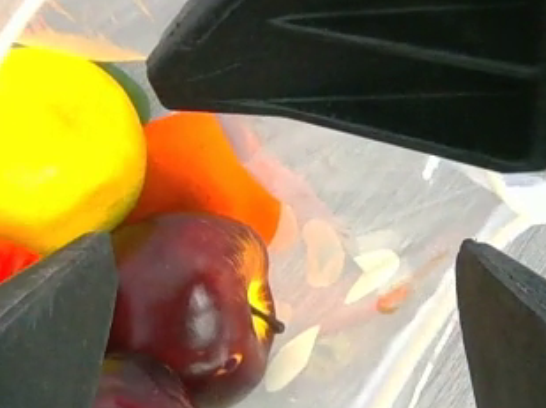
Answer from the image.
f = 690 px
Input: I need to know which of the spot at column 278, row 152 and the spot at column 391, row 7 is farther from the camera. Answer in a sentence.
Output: Ranking the spot at column 278, row 152 and the spot at column 391, row 7 by depth, the farther comes out as the spot at column 278, row 152.
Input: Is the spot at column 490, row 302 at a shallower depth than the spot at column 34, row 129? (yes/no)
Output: yes
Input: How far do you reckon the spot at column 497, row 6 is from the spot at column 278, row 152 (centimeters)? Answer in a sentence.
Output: From the spot at column 497, row 6 to the spot at column 278, row 152 it is 18.5 cm.
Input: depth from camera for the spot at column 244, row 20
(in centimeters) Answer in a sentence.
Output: The spot at column 244, row 20 sits 12.2 cm from the camera.
